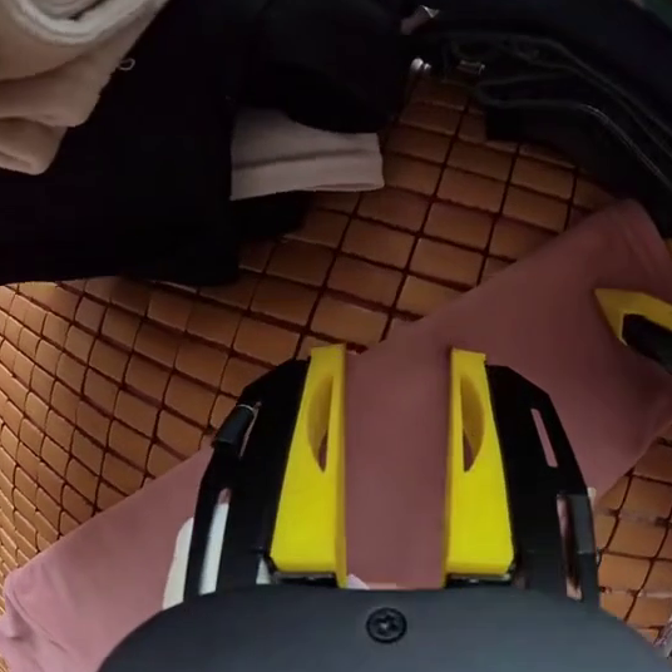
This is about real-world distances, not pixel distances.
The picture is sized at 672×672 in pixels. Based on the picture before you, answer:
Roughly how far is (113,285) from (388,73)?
0.791 ft

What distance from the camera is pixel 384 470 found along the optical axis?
17.3 cm

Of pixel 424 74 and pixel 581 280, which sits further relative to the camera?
pixel 424 74

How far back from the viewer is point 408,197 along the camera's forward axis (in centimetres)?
20.7

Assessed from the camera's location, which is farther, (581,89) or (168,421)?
(168,421)

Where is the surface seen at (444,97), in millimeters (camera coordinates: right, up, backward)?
(72, 177, -216)

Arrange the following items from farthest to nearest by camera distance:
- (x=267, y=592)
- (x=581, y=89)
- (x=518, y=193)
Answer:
(x=518, y=193) > (x=581, y=89) > (x=267, y=592)

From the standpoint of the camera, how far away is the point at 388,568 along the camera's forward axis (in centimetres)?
16.3

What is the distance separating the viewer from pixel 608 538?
141mm

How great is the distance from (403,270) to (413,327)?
37 millimetres

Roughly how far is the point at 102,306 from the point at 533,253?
30.8 cm

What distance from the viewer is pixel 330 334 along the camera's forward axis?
0.200m

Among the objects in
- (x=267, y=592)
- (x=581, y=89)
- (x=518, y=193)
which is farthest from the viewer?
(x=518, y=193)

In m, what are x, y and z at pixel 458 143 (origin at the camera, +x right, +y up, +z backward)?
(0.078, 0.131, -0.207)

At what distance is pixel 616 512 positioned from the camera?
0.143 meters

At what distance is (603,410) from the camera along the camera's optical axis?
0.501 feet

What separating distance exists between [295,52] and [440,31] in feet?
0.395

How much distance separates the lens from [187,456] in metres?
0.207

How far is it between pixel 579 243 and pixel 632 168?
0.058 meters

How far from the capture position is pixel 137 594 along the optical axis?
19.5 cm

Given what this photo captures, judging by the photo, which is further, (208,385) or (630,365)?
(208,385)

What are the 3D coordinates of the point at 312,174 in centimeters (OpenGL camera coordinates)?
(-1.5, 9.0, -18.7)

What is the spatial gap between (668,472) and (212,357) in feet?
0.958
